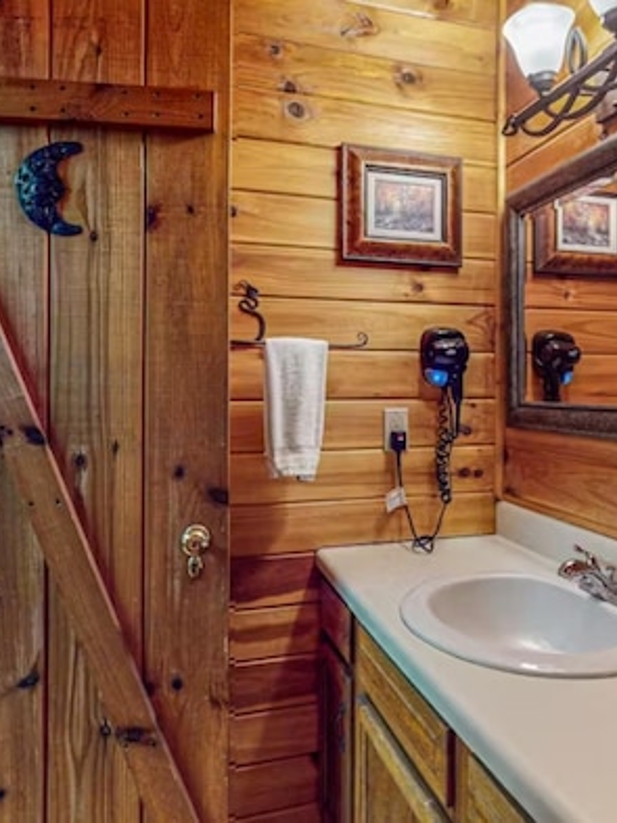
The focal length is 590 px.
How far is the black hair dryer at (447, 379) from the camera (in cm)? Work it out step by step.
Endpoints: (455, 328), (455, 436)
Real span ~ 28.4 cm
Apparent span = 436 - 328 = 108 px
Distance from the camera = focal length * real span / apparent span = 590 * 28.4 / 108 = 155.1 cm
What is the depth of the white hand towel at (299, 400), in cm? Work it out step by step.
Endpoints: (296, 336), (289, 478)
Real span ~ 33.6 cm
Apparent span = sqrt((296 - 289)**2 + (478 - 336)**2) = 142 px
Distance from the camera = focal length * real span / apparent span = 590 * 33.6 / 142 = 139.6 cm
